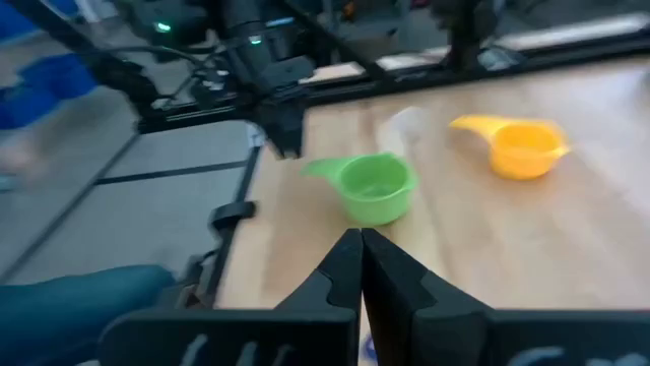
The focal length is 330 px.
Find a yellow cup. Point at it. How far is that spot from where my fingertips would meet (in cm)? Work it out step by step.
Where the fingertips would meet: at (360, 240), depth ≈ 10.9 cm
Yellow cup: at (526, 141), depth ≈ 37.1 cm
Ahead = object depth − fingertip depth = 37.1 − 10.9 = 26.2 cm
Right of the fingertips ≈ 21.5 cm
Down from the fingertips ≈ -6.7 cm
Straight-line distance = √(ahead² + right² + down²) = √(26.2² + 21.5² + (-6.7)²) = 34.5 cm
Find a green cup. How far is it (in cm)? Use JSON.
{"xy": [373, 181], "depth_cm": 37.7}
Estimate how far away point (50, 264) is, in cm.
153.9
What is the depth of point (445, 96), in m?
0.540
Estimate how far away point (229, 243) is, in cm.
37.4
